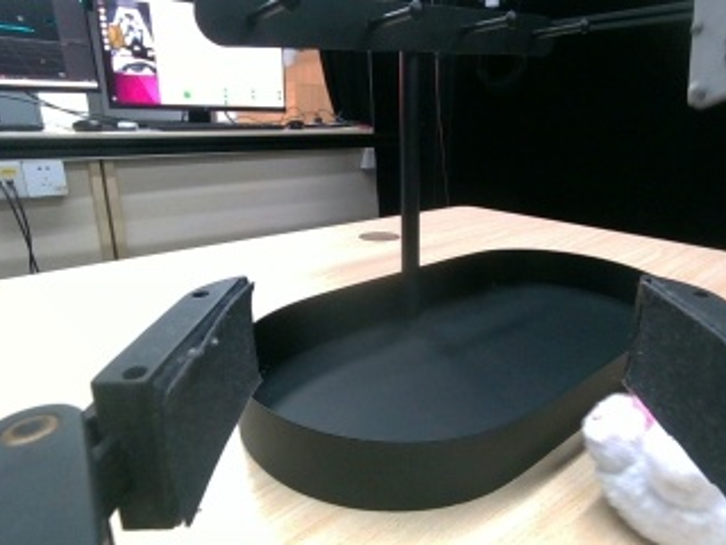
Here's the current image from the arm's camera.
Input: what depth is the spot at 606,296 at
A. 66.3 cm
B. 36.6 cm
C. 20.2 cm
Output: B
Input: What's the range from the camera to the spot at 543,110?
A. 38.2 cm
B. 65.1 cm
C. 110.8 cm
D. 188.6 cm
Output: C
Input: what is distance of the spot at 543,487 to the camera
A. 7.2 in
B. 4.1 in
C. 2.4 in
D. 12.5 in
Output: A
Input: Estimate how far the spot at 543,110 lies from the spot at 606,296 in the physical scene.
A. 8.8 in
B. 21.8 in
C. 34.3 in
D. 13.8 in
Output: C
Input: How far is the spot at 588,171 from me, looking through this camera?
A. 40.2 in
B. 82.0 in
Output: A
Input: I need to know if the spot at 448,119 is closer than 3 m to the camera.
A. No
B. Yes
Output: B
